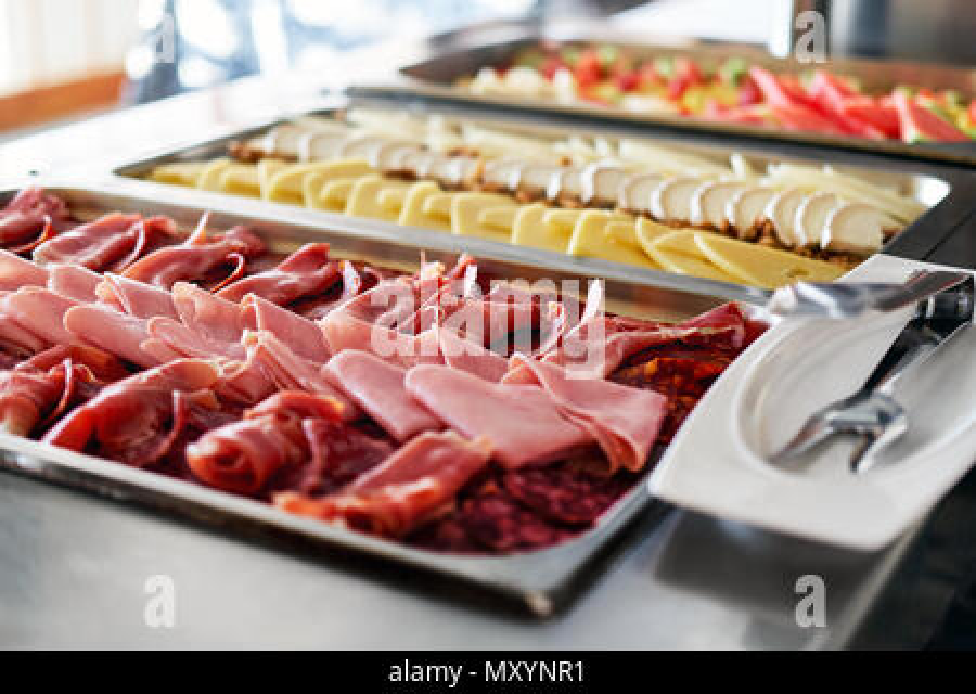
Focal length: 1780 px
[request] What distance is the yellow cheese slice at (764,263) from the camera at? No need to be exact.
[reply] Around 1.16 m.
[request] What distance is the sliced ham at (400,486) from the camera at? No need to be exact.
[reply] Around 0.83 m.
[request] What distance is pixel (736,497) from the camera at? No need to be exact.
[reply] Around 0.80 m.
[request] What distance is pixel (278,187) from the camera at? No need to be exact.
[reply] Around 1.31 m.
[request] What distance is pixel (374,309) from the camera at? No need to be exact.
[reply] Around 1.05 m.
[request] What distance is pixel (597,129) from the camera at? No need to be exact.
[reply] Around 1.48 m.
